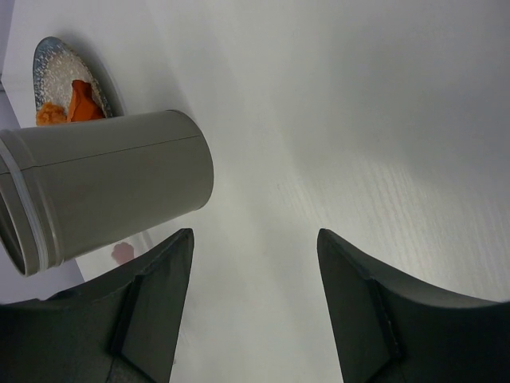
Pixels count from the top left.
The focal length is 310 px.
How far laterally do the gripper fingers have to travel to be aligned with the speckled plate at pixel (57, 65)? Answer in centimeters. Round it. 28cm to the left
From the fingertips, how far forward (along the gripper axis) is the speckled plate? Answer in centimeters. Round it. 34cm
